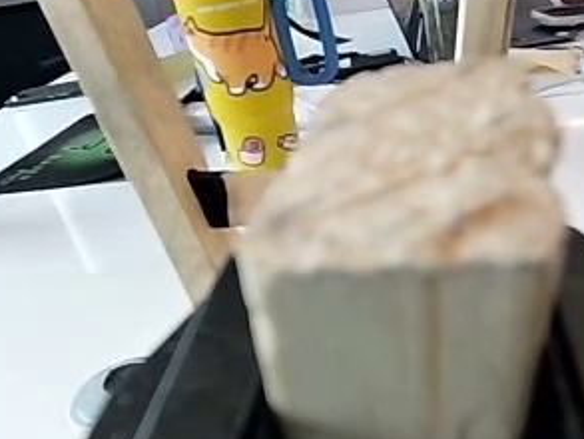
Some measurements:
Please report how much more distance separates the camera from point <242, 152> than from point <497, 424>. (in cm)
54.8 cm
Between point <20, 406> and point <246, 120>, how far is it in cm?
29.7 cm
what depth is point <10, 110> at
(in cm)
117.2 cm
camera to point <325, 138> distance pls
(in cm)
7.0 cm
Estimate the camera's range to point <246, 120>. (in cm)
58.6 cm
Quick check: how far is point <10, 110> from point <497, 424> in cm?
124.1 cm
